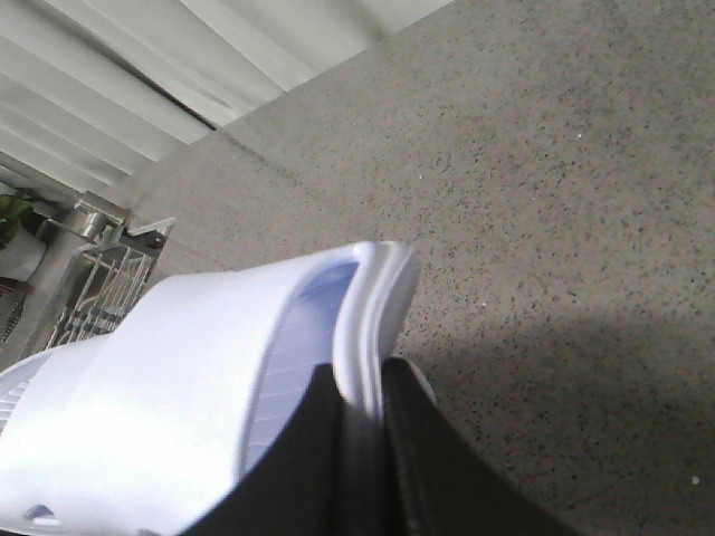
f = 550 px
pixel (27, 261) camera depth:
55.8 in.
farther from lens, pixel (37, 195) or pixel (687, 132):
Pixel (37, 195).
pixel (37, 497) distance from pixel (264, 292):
4.1 in.
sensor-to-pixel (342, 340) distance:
4.2 in.
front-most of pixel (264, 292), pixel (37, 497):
Pixel (264, 292).
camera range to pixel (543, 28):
17.7 in.
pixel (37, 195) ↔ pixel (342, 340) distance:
63.2 in.
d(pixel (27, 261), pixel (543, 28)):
55.6 in.
